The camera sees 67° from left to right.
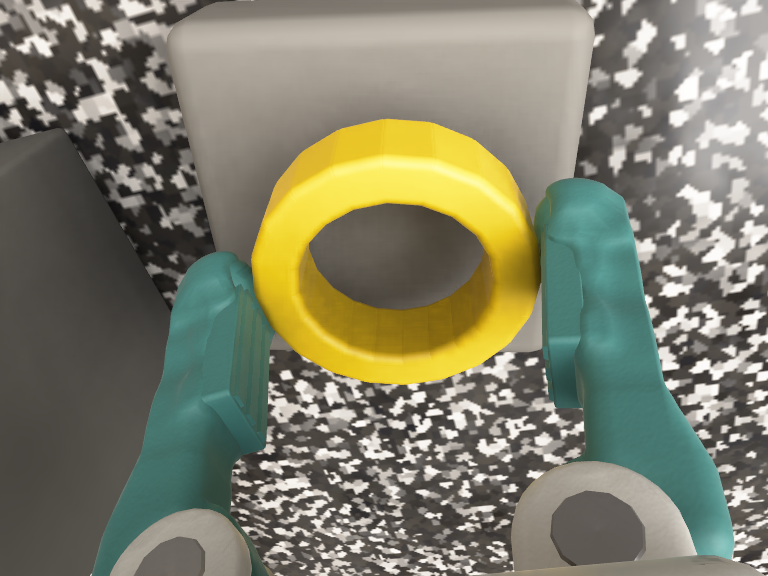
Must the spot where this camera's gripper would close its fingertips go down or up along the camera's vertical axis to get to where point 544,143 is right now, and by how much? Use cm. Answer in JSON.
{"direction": "up", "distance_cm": 2.6}

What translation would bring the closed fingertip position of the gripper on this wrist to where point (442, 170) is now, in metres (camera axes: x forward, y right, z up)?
(-0.024, 0.007, 0.015)

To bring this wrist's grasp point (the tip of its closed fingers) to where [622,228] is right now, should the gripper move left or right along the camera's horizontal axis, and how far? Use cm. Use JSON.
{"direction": "right", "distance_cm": 3.8}

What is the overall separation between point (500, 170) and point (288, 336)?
56mm

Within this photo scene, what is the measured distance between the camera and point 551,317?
88mm

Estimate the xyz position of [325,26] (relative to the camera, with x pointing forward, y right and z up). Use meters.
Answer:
(0.117, -0.012, 0.053)

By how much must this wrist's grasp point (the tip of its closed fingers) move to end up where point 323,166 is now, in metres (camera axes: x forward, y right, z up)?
(-0.021, -0.013, 0.016)

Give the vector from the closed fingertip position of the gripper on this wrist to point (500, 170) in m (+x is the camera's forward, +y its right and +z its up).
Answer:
(-0.012, 0.020, 0.017)

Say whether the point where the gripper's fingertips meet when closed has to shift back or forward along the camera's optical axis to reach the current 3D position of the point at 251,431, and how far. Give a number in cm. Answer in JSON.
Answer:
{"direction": "back", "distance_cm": 2.3}

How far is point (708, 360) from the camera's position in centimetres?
19.9

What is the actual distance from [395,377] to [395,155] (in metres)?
0.054

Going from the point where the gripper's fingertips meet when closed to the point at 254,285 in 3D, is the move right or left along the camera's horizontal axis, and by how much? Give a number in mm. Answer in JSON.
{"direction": "left", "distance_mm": 28}

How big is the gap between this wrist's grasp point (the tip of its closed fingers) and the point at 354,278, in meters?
0.029

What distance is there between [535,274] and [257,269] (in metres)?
0.054

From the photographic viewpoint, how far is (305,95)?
0.124 m

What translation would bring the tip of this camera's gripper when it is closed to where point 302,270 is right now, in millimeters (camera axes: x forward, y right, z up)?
(-3, -19, -2)

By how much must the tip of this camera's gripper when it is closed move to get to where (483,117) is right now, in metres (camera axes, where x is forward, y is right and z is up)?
(0.001, 0.019, 0.031)

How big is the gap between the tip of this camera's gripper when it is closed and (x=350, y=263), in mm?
27

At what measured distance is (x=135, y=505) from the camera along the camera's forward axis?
0.082 metres

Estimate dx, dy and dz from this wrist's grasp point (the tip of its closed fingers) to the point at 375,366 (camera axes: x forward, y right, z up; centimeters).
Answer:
(0.7, -0.4, -2.3)
